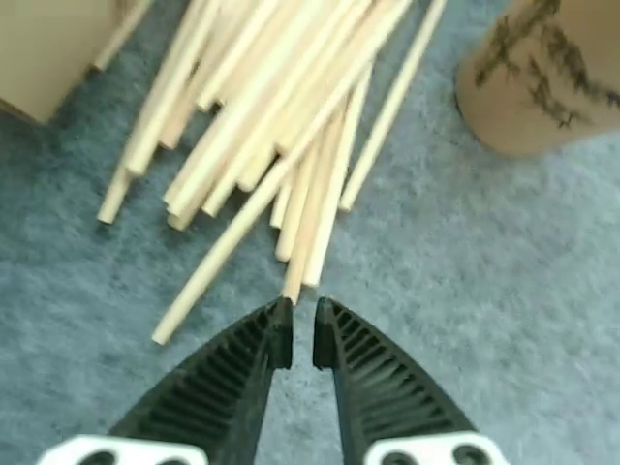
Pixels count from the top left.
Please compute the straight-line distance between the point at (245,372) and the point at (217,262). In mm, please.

48 mm

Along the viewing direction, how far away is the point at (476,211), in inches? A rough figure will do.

7 in

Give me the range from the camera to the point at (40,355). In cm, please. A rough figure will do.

13 cm

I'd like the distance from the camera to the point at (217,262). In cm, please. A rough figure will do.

14 cm

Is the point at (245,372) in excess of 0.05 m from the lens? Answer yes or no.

yes

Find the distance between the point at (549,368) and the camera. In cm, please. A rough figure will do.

17 cm

